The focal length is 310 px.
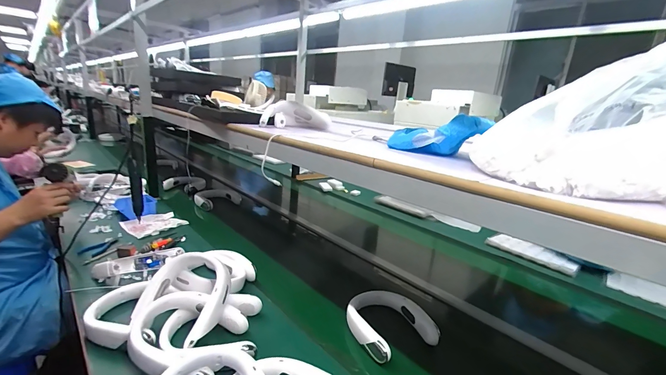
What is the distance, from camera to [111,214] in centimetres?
110.8

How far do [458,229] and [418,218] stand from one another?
0.22 m

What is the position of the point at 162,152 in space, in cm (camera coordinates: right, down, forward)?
(-123.9, -25.1, 221.4)

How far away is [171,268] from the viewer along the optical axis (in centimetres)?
72.6

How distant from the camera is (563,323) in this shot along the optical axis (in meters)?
1.56

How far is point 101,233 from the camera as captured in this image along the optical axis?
98.6 centimetres

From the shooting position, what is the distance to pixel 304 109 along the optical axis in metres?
0.98

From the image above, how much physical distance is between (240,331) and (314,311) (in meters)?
0.22

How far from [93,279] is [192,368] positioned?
45.6cm

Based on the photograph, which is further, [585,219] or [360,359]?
[360,359]

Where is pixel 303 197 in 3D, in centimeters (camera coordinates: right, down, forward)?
(-19.4, 6.7, 200.3)

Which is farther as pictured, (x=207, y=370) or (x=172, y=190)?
(x=172, y=190)

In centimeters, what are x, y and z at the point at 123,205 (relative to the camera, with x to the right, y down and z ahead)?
(-78.6, 6.8, 114.6)

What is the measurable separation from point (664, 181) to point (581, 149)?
0.09 metres

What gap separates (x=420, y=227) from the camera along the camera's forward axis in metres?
1.73

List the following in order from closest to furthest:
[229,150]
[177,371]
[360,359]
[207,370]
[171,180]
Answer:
[177,371] < [207,370] < [360,359] < [171,180] < [229,150]

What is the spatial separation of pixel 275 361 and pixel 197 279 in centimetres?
28.2

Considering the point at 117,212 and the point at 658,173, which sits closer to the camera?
the point at 658,173

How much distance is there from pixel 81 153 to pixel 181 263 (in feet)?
4.61

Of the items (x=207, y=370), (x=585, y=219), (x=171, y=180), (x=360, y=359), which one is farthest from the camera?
(x=171, y=180)

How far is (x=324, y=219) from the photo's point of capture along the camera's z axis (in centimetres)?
213.9

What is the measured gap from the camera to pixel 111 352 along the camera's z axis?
1.972 ft

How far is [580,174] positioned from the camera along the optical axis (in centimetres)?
37.0
